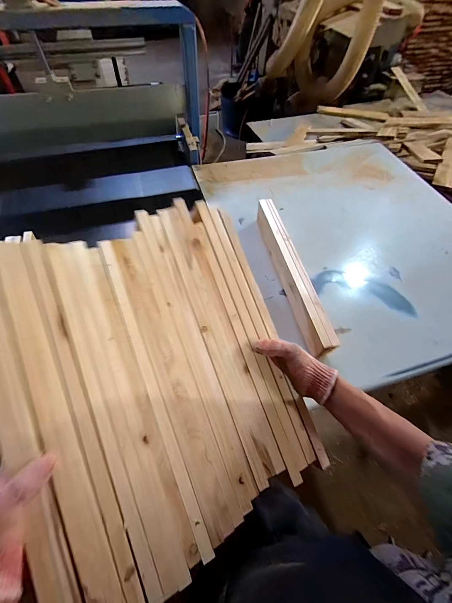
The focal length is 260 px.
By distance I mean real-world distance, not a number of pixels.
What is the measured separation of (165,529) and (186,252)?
1.341 feet

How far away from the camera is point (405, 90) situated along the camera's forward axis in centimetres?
196.3

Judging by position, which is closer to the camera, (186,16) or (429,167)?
(186,16)

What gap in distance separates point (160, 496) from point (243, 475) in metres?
0.123

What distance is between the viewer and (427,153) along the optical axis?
46.10 inches

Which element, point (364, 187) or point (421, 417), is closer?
point (364, 187)

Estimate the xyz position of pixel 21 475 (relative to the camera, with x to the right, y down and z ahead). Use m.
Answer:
(-0.231, 0.197, 0.299)

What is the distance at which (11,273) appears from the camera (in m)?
0.364

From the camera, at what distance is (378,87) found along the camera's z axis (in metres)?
1.907

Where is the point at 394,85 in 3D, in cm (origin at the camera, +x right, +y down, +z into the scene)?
(127.0, -163.4, 200.0)

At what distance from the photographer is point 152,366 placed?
1.313 feet

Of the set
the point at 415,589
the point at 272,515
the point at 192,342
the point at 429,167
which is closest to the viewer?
the point at 415,589

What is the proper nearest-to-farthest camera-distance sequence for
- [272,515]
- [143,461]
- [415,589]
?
[415,589]
[143,461]
[272,515]

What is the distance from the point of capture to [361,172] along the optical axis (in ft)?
3.343

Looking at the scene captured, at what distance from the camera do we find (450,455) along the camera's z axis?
32.2 cm

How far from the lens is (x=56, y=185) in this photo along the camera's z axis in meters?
1.017

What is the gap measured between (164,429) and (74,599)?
19.3 centimetres

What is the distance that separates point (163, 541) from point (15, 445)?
22.3cm

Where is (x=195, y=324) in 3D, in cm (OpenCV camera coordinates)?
(-5.2, 3.8, 44.2)

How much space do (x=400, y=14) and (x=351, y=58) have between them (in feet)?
1.579

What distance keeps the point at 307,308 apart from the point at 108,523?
49.1cm

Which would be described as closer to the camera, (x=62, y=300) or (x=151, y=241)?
(x=62, y=300)

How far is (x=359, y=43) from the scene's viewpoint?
1.639m
